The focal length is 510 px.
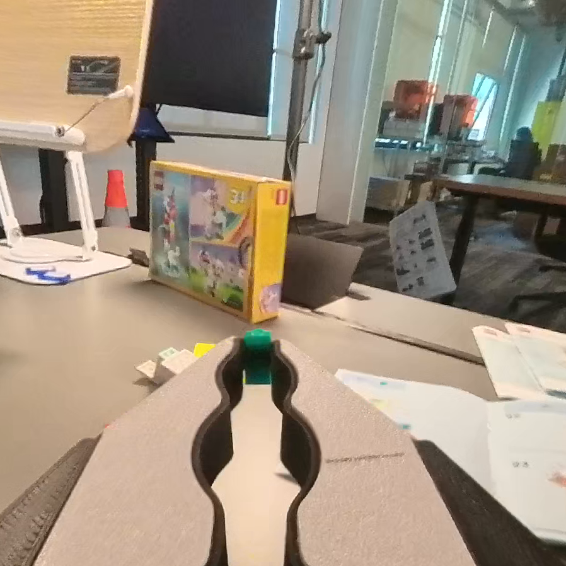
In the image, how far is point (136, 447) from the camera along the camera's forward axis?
89mm

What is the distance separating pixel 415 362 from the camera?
1.591 ft

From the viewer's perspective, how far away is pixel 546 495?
284mm

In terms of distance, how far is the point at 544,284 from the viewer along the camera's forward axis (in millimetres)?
3877

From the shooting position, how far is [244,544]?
0.759ft
